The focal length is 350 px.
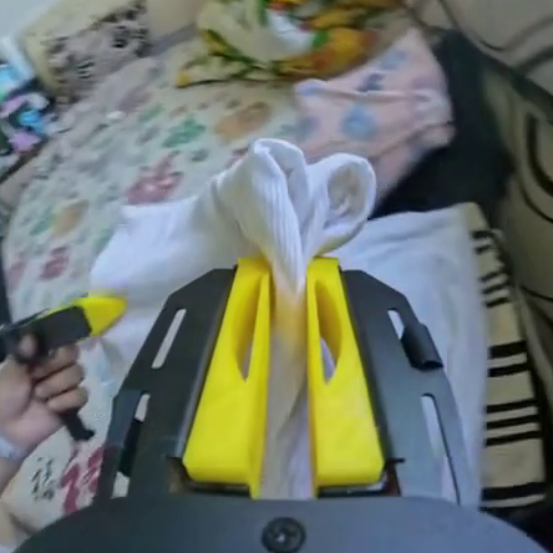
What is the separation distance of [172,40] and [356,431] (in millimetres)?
2084

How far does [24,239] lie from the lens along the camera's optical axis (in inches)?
44.00

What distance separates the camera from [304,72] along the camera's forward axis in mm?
842

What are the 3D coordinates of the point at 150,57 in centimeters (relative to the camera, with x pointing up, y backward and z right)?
(104.7, -142.9, -61.8)

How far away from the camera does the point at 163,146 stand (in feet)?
3.228

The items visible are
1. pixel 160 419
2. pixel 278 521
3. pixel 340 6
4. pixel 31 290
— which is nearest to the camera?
pixel 278 521

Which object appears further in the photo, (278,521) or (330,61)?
(330,61)

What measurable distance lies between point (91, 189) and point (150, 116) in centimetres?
35.9

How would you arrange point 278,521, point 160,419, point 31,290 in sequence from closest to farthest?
point 278,521, point 160,419, point 31,290

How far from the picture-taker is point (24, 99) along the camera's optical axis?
1496 millimetres

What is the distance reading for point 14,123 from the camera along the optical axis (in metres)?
1.538

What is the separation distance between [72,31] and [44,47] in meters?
0.214

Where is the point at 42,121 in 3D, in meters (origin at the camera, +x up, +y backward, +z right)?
(0.846, -1.574, -1.302)

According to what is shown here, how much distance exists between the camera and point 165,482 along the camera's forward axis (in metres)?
0.057

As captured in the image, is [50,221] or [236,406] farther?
[50,221]

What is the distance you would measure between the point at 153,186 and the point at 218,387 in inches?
35.52

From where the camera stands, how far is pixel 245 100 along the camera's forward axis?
947mm

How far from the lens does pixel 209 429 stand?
0.066 m

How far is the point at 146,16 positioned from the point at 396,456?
2.050 m

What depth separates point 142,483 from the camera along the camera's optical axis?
0.056 m

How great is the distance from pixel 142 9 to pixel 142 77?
0.450 m

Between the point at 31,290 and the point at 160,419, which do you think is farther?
the point at 31,290

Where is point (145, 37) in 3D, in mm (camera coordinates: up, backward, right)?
(1205, -1463, -679)
